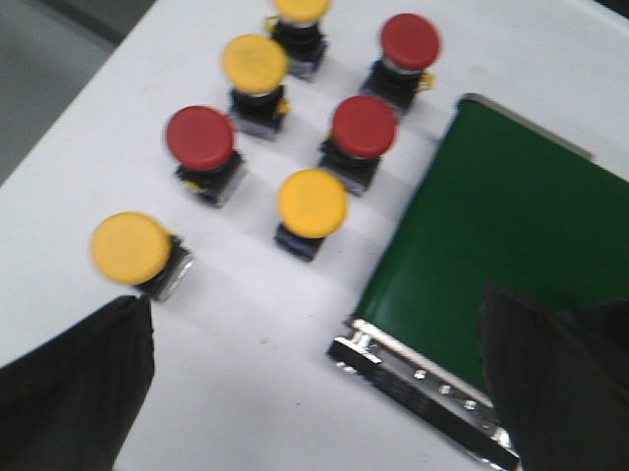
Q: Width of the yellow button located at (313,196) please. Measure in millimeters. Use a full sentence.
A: Side to side, the width of the yellow button located at (313,196) is about 37mm.
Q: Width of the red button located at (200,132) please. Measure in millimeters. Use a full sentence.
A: Side to side, the width of the red button located at (200,132) is about 35mm.
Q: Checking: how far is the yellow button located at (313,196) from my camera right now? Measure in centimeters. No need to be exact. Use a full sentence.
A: The estimated depth of the yellow button located at (313,196) from the camera is 25cm.
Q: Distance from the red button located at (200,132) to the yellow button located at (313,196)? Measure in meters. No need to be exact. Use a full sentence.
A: Going straight from the yellow button located at (313,196) to the red button located at (200,132) covers 0.07m.
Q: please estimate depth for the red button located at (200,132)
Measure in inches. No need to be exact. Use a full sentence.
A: The distance from the camera to the red button located at (200,132) is 10in.
